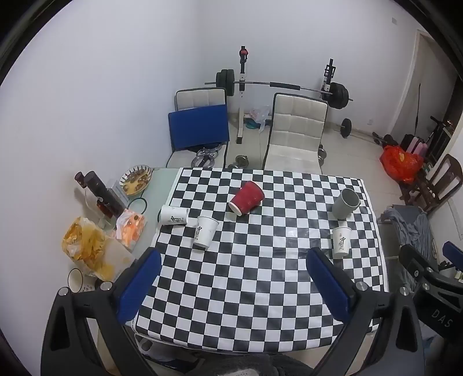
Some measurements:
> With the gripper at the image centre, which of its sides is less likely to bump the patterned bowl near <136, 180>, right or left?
right
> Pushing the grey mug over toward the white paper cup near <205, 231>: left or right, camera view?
left
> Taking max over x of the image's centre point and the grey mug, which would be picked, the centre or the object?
the object
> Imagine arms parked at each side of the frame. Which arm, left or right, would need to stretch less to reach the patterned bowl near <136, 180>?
left
